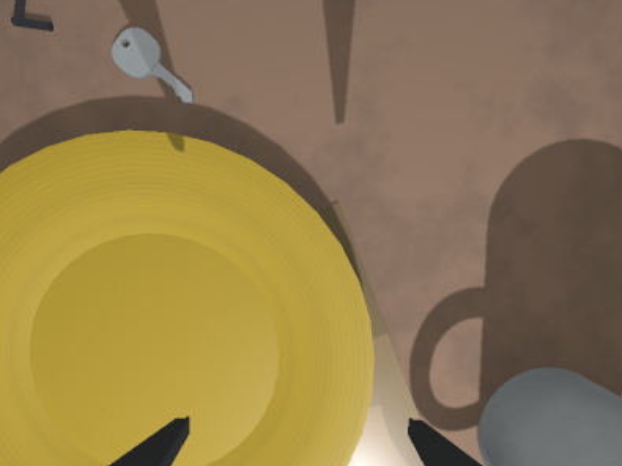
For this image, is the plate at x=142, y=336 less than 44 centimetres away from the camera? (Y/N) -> Y
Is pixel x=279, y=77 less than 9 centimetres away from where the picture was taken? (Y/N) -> N
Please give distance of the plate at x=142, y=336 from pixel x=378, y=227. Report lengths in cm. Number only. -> 13.4
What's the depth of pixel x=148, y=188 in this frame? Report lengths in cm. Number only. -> 18.8
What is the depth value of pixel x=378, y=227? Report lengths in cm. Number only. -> 20.1
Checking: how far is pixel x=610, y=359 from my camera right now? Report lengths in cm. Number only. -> 20.3
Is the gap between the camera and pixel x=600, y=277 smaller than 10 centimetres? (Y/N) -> N
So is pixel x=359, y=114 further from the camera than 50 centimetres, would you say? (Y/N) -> N
